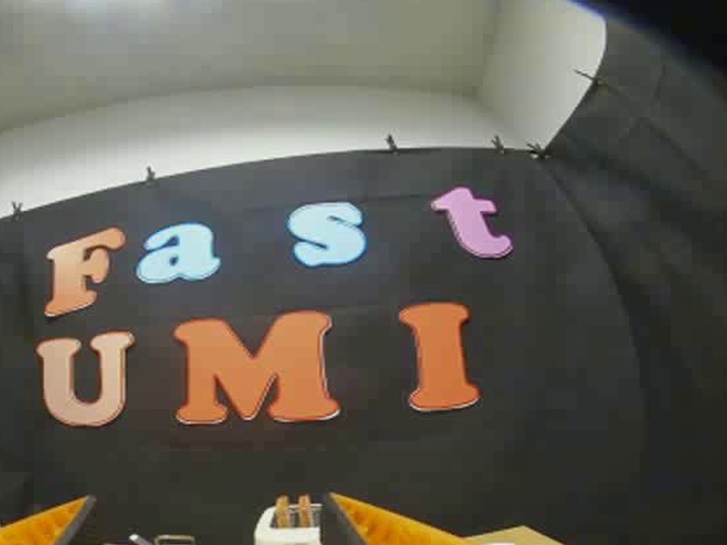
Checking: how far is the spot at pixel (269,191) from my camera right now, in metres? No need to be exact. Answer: 1.19 m.
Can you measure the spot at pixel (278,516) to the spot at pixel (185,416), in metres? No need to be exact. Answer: 0.43 m.
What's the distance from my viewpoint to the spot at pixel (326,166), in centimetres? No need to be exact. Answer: 123 cm.
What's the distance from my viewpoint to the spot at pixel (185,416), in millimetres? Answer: 915 mm.
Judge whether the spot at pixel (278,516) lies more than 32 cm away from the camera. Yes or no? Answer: Yes.
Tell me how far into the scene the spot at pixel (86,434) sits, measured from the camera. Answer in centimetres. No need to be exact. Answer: 88 cm.
